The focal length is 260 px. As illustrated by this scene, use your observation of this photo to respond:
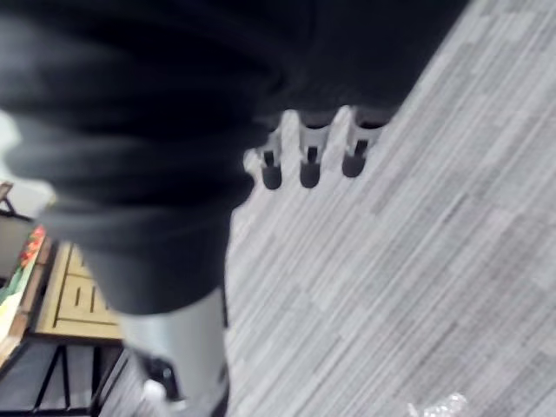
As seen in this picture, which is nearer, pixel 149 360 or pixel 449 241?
pixel 149 360

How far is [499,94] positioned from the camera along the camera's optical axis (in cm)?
49.0

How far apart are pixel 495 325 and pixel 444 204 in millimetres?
219

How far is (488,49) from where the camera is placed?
52.8cm

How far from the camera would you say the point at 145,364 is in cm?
6.9

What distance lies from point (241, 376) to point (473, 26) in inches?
42.42

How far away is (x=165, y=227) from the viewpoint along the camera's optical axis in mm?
59

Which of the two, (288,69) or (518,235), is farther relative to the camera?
(518,235)

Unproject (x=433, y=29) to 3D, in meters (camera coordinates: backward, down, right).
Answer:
(-0.067, -0.049, 0.042)

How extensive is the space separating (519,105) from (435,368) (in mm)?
484

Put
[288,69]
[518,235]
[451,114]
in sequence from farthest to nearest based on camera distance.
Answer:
[451,114] → [518,235] → [288,69]

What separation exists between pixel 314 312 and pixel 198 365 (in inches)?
24.83

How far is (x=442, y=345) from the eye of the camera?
439 millimetres

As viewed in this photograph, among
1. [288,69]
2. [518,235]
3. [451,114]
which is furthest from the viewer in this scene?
[451,114]

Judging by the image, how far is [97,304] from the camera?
1.698m

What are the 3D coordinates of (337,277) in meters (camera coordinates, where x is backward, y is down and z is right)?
(-0.637, 0.143, 0.161)

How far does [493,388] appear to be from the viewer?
14.75 inches

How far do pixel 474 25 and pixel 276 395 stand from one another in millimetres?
984

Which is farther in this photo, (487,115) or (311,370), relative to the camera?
(311,370)

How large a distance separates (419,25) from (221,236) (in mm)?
73

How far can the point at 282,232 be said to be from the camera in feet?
2.813

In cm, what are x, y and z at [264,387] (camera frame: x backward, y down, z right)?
(-71.5, 45.8, -1.7)

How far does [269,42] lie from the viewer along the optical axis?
5.5cm
